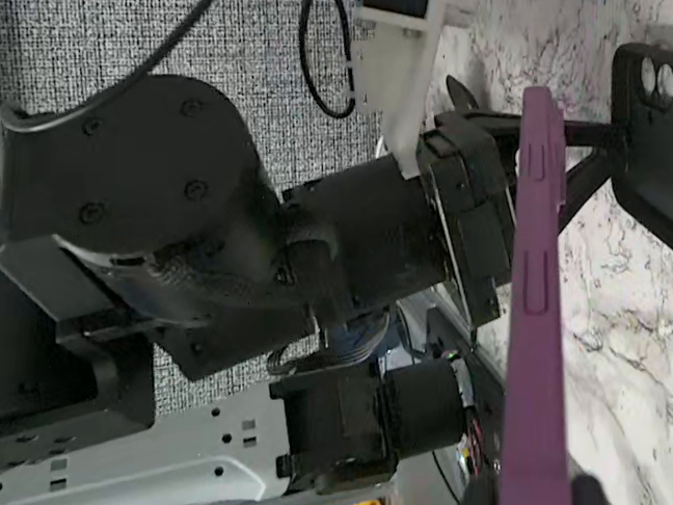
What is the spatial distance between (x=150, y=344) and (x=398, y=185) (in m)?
0.114

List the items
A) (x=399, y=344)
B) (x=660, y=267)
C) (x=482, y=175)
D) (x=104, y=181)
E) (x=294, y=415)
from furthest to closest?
(x=399, y=344) > (x=294, y=415) > (x=660, y=267) > (x=482, y=175) > (x=104, y=181)

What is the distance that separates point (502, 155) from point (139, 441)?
1.114 feet

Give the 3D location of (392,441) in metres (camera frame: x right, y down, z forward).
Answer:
(0.047, 0.127, 0.553)

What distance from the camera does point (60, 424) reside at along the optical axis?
0.979 feet

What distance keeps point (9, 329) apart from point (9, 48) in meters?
0.546

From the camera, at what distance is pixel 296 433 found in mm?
529

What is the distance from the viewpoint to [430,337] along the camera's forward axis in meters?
0.646

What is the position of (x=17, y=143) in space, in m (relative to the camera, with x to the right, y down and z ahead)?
(-0.087, -0.032, 0.232)

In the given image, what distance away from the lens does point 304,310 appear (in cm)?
29.7

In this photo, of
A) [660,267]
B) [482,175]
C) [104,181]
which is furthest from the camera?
[660,267]

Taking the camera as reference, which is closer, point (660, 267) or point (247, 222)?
point (247, 222)

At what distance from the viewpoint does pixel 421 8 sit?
261 millimetres

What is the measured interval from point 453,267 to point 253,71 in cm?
55.7

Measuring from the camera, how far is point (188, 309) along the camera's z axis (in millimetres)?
259

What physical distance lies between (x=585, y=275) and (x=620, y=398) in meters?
0.062

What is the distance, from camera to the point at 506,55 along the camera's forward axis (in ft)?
1.448

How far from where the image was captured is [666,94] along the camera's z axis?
0.265 m

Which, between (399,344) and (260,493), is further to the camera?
(399,344)

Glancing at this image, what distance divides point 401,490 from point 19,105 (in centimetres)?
56.4

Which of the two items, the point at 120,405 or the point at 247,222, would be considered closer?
the point at 247,222

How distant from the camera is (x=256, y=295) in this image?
27.0 cm

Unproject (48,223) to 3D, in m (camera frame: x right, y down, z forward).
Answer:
(-0.075, -0.010, 0.225)
